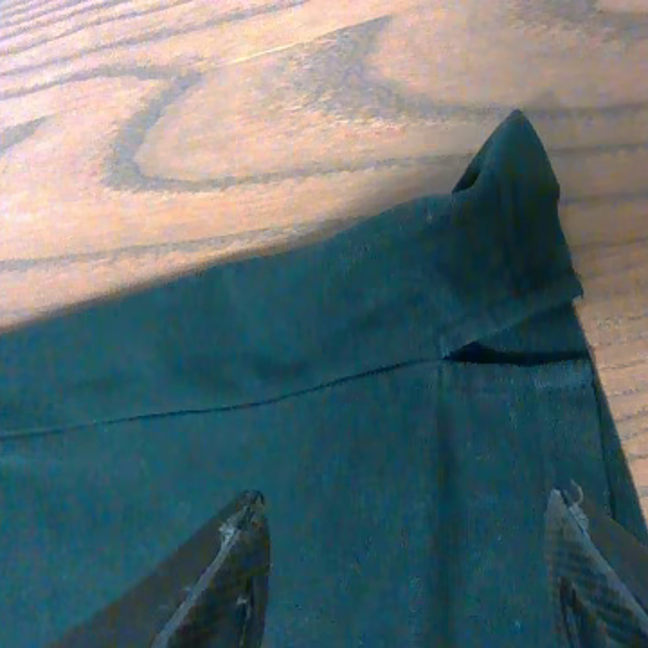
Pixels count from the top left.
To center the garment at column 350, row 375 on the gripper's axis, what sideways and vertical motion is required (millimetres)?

left 19 and down 28

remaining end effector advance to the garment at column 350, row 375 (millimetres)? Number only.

101

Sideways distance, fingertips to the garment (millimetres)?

left 19

